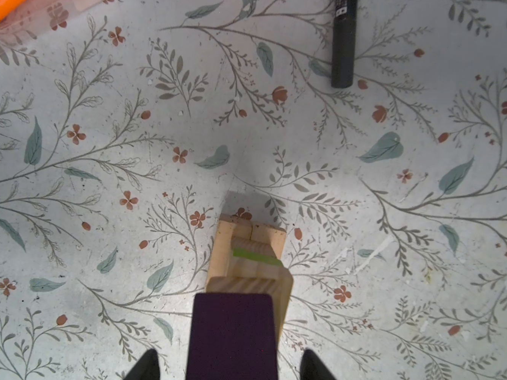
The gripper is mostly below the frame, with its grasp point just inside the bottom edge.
[request] what correction lines the end effector up with the black marker at (343, 39)? horizontal and vertical
In millimetres, please. Roughly is fine.
[reply] 81 right / 112 up
[request] Along the line the hand is pointing, how far ahead of the fingertips does the black marker at (343, 39) lie (millimetres)? Roughly is fine. Leave out the unit.
[reply] 147
